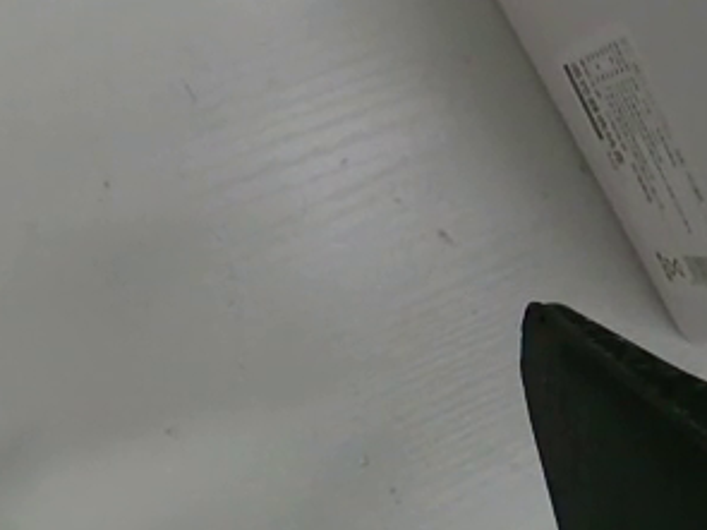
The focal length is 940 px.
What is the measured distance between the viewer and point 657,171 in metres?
0.224

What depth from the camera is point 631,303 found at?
10.33 inches

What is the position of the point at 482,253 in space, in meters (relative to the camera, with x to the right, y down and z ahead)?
(0.035, -0.003, 0.260)

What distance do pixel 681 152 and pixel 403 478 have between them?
0.358 feet

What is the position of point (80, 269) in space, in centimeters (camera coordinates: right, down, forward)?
(-7.4, 0.1, 24.9)

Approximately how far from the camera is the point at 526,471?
25.6 cm

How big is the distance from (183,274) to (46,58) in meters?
0.072

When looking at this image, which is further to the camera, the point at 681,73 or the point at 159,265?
the point at 159,265

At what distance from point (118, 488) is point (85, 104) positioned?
0.104 metres

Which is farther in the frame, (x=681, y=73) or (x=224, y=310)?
(x=224, y=310)

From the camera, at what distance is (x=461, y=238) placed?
260 mm

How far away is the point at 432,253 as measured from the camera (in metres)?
0.258

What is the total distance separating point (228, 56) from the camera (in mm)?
258

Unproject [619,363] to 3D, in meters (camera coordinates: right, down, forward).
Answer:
(0.032, 0.012, 0.116)

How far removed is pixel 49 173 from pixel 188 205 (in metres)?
0.039

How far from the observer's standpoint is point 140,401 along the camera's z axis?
248 mm

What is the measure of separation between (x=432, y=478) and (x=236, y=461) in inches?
2.06

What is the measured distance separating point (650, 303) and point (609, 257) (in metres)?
0.016

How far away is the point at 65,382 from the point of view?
0.246 m

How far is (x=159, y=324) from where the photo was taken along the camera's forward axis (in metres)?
0.250
